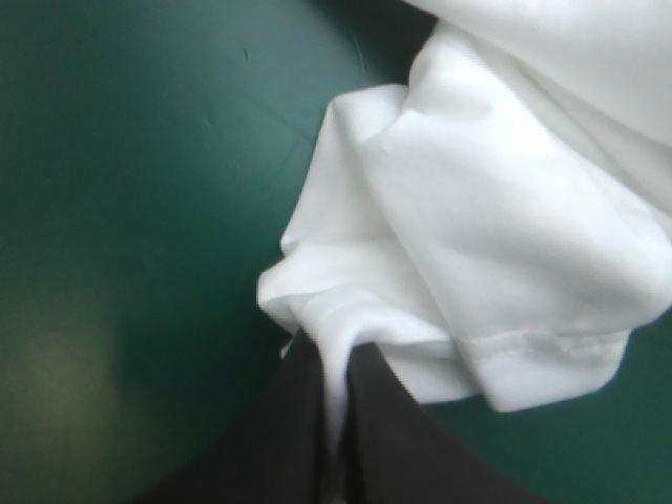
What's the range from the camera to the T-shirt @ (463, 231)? 12.4 cm from the camera.
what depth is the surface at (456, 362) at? That's 13.1 cm.
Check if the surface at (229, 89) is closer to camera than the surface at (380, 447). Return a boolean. False
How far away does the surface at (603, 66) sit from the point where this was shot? The surface at (603, 66) sits about 12.5 cm away.
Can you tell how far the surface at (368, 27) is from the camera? The surface at (368, 27) sits about 14.3 cm away.
